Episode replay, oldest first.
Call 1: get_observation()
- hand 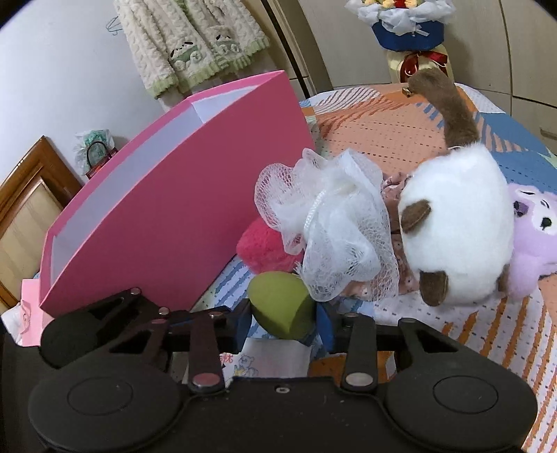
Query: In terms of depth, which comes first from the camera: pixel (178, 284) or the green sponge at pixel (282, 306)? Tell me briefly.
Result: Looks like the green sponge at pixel (282, 306).
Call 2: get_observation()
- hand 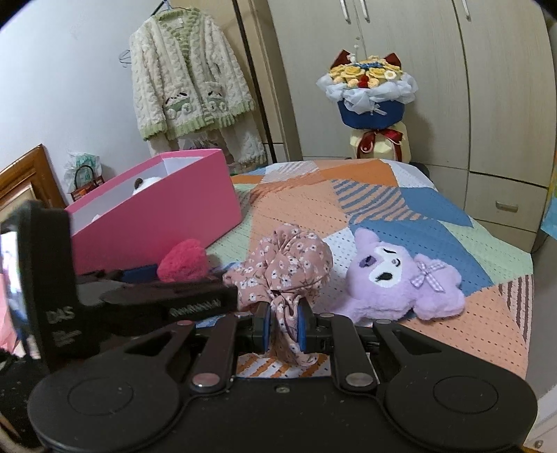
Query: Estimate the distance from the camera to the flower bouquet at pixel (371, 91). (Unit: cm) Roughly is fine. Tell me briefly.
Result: Roughly 54 centimetres from the viewpoint.
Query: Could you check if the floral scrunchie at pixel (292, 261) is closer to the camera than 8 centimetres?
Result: No
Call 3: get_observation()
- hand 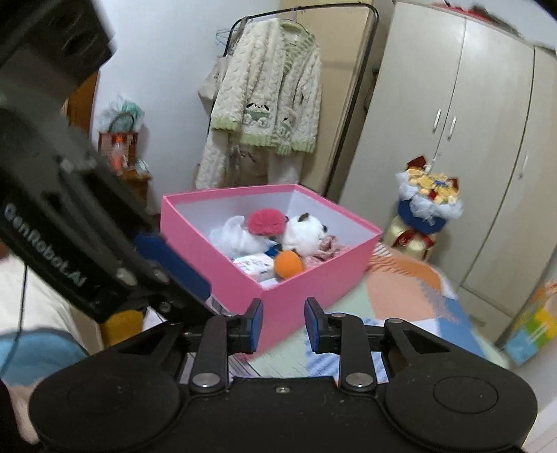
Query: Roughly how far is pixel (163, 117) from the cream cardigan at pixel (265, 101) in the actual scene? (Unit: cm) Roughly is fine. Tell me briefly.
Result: The distance is about 71 centimetres.
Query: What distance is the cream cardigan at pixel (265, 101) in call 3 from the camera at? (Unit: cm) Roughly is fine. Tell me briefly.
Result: It's roughly 100 centimetres from the lens.
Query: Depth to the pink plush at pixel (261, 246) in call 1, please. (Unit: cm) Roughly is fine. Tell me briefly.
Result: Somewhere near 18 centimetres.
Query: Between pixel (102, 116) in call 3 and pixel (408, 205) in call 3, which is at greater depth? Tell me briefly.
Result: It's pixel (102, 116) in call 3.
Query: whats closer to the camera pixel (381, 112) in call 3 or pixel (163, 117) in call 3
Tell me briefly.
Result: Pixel (381, 112) in call 3, by the look of it.
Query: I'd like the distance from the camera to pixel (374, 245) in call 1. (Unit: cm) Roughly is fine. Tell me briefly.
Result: 11 centimetres, roughly.
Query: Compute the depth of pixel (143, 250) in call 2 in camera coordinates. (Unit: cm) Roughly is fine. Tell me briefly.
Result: Close to 26 centimetres.
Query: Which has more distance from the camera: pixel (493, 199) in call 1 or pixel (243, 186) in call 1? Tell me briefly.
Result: pixel (243, 186) in call 1
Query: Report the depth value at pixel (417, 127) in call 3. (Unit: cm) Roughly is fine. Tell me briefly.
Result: Around 90 centimetres.
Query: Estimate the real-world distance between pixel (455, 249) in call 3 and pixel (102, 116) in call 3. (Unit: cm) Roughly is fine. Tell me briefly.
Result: Approximately 184 centimetres.
